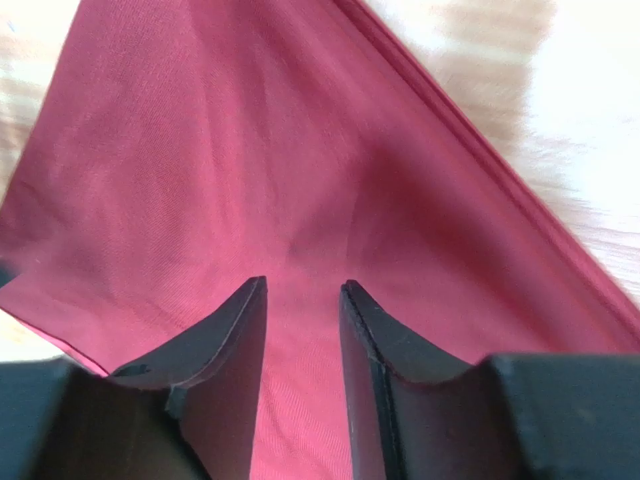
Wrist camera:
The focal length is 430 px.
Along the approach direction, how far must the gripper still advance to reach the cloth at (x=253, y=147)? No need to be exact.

Close to 4 centimeters.

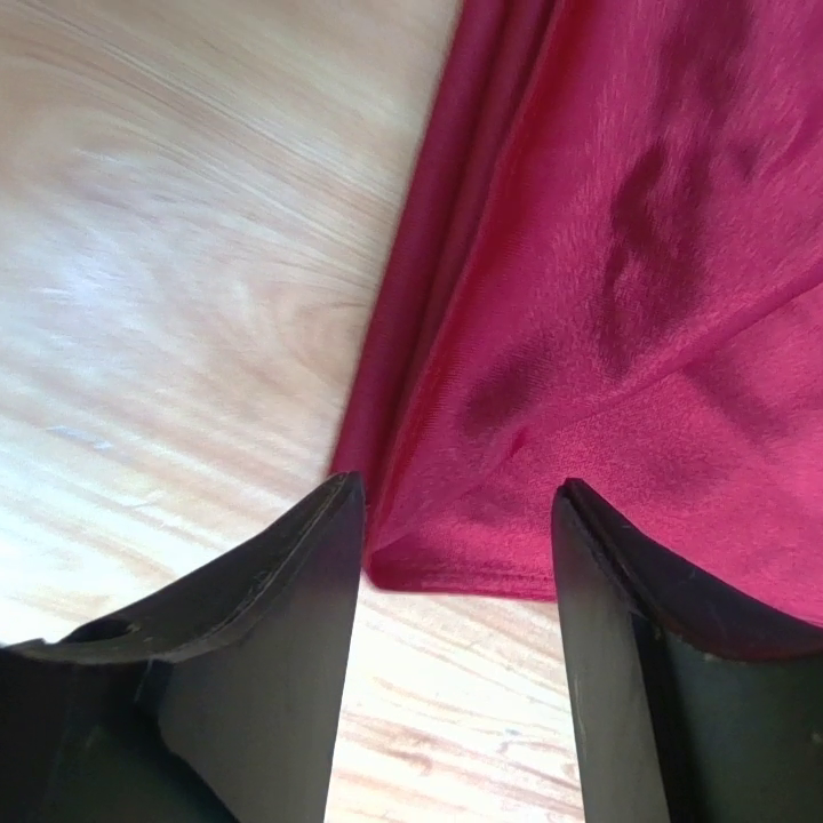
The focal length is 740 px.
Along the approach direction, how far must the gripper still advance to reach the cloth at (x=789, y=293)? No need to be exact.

Close to 5 centimeters.

